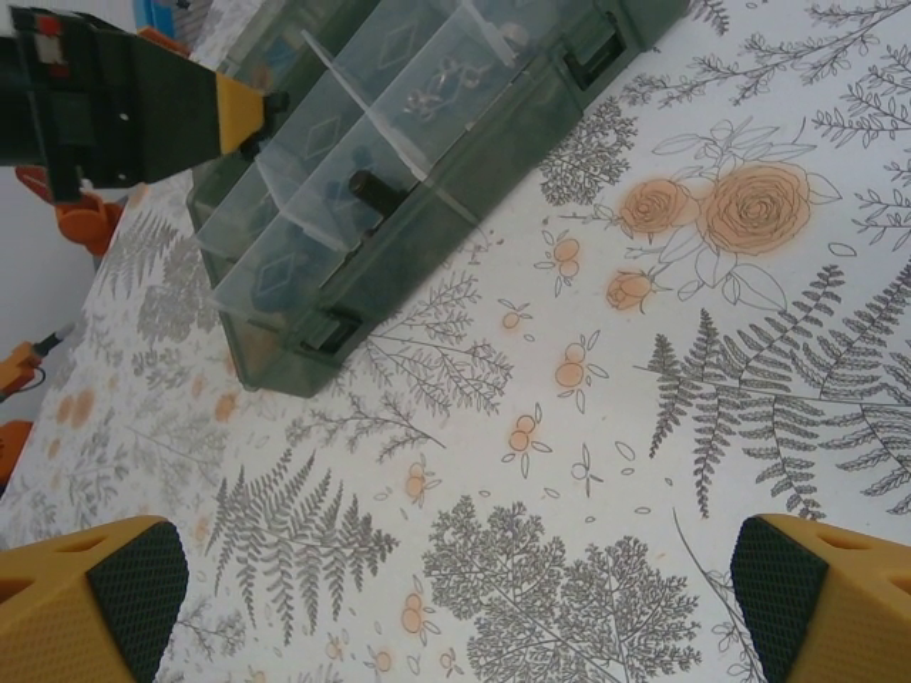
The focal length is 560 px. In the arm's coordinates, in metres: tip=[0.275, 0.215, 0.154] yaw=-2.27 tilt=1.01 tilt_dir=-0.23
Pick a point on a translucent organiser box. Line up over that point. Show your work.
Translucent organiser box: pixel (432, 103)
Where the gripper would land: (688, 559)
Offset right in the image ≈ -0.087 m
Offset up in the image ≈ 0.233 m
Image right, in the arm's axes = (cos(yaw), sin(yaw)) = (cos(-2.27), sin(-2.27)) = (-0.644, -0.765)
Image up, in the arm's axes = (-sin(yaw), cos(yaw)) = (0.765, -0.644)
Move = offset right × image right + offset up × image up = -0.087 × (-0.644, -0.765) + 0.233 × (0.765, -0.644) = (0.234, -0.083) m
Target = tip + move = (0.275, 0.215) + (0.234, -0.083) = (0.509, 0.132) m
Distance to move = √(0.234² + (-0.083)²) = 0.248 m
Lined up before the move (within 0.02 m)? 0.248 ≥ 0.02, so no
